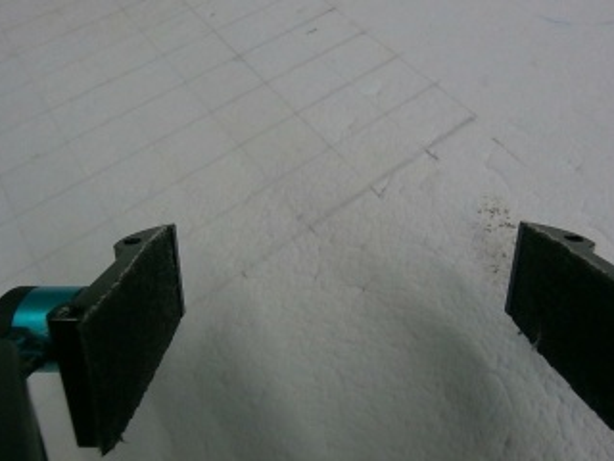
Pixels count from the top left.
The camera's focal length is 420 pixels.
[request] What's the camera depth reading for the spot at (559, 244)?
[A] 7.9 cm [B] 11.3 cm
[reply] [A] 7.9 cm
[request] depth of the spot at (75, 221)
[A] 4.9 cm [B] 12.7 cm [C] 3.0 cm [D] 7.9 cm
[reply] [B] 12.7 cm
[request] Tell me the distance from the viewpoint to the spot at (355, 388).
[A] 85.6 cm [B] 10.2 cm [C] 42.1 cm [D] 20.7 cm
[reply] [B] 10.2 cm
